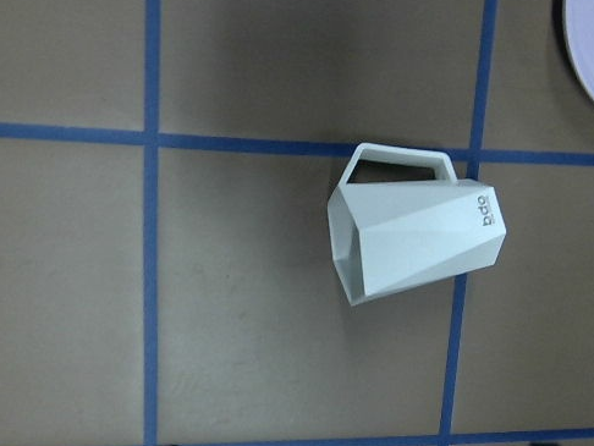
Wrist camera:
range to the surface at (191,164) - 0.403 m
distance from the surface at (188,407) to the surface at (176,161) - 0.188 m
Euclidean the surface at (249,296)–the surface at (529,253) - 0.228 m
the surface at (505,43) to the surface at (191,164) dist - 0.247 m
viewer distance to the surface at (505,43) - 0.419 m
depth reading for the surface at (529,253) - 0.452 m
